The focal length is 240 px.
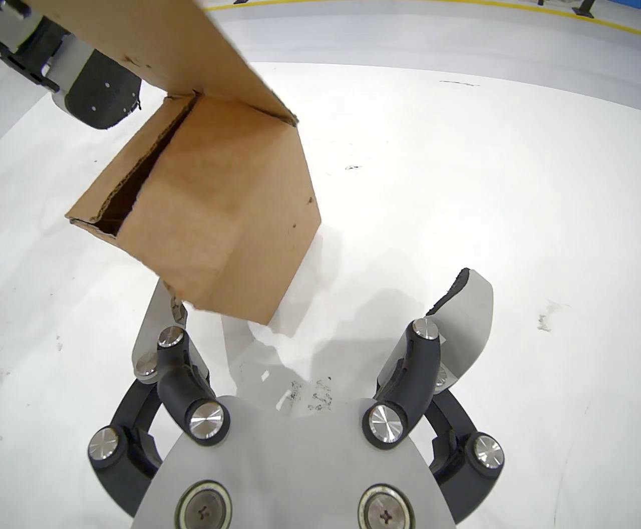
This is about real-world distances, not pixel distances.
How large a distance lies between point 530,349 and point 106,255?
307 mm

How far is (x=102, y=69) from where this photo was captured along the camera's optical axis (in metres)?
0.15

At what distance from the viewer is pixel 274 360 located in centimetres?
14.6

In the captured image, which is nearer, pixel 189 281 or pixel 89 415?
pixel 189 281

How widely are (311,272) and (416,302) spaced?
7.0 cm

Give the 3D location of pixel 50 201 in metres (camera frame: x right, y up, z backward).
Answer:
(-0.265, 0.063, -0.249)

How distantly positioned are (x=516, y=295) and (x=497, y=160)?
0.11 m

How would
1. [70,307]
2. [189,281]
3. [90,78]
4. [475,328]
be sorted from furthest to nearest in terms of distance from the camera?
[70,307], [90,78], [189,281], [475,328]

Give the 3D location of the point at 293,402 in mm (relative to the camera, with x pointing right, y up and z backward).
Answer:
(-4, -80, -135)

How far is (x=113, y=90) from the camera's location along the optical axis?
0.518 ft

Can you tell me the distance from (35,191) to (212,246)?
1.055 ft

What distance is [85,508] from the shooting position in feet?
0.42

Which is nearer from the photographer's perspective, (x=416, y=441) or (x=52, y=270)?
(x=416, y=441)

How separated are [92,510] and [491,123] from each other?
39.3 centimetres

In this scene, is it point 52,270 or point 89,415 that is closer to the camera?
point 89,415

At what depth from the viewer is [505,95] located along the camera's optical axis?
0.20 meters

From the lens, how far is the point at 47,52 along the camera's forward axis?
12.2 centimetres

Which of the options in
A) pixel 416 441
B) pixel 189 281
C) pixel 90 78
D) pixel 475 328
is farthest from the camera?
pixel 90 78

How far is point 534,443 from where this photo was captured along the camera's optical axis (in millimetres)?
106

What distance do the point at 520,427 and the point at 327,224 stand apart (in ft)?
0.53

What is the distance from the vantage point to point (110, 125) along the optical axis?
16.7 centimetres

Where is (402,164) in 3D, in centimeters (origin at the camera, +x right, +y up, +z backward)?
(8.2, 7.7, -19.0)

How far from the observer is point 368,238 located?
16.8 centimetres
